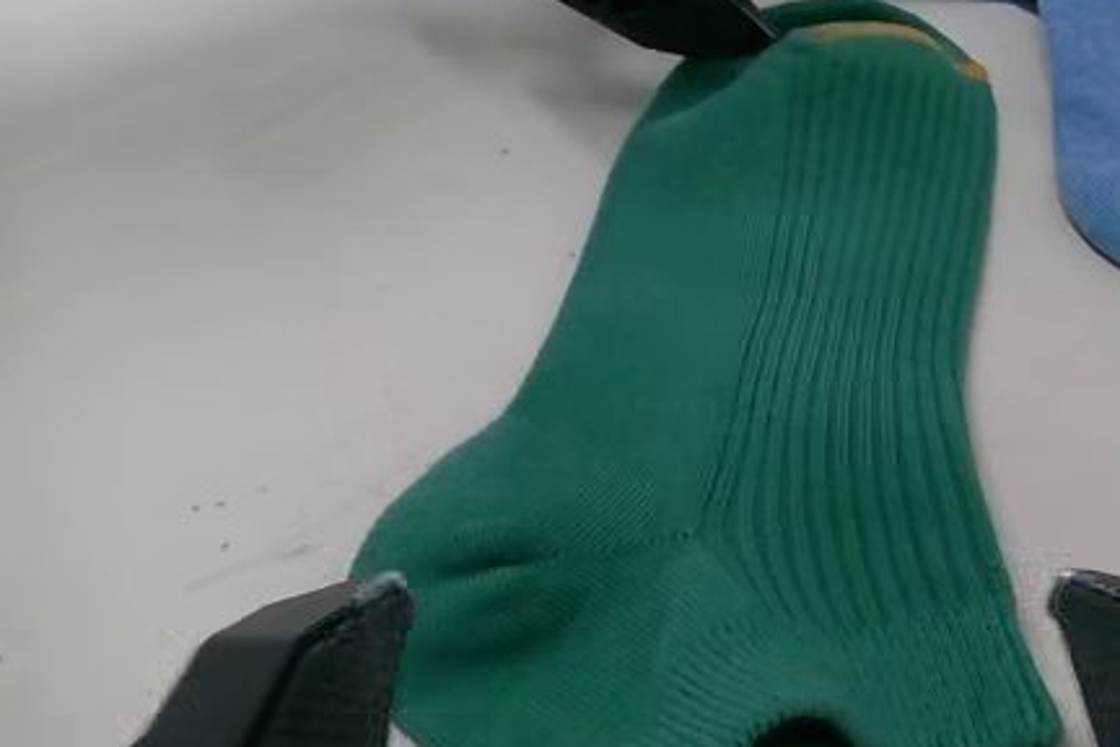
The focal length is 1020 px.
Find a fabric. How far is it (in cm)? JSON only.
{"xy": [711, 582], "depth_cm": 14.7}
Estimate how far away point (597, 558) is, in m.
0.152
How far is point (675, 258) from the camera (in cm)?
19.9
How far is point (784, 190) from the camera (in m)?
0.206
